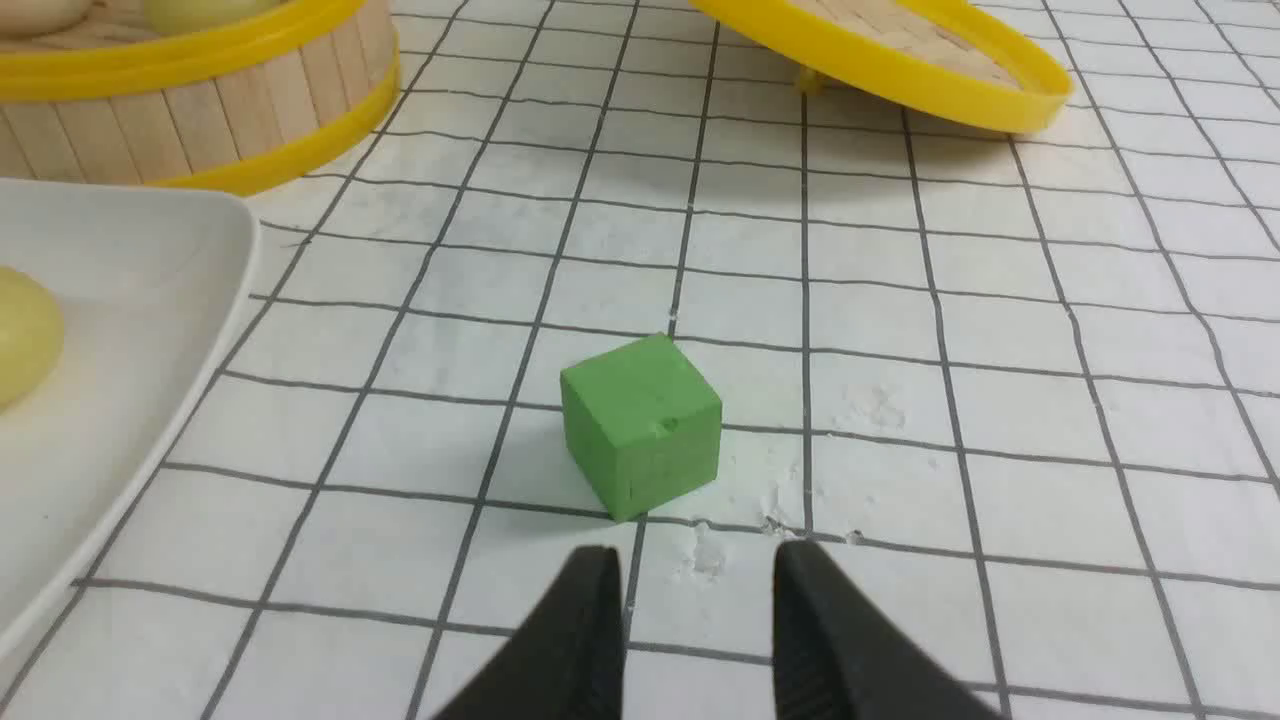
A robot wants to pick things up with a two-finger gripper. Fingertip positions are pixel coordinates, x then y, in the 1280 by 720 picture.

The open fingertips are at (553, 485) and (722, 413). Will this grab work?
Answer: Yes

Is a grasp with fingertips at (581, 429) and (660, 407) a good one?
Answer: No

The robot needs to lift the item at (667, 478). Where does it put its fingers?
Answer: [[532, 519], [741, 392]]

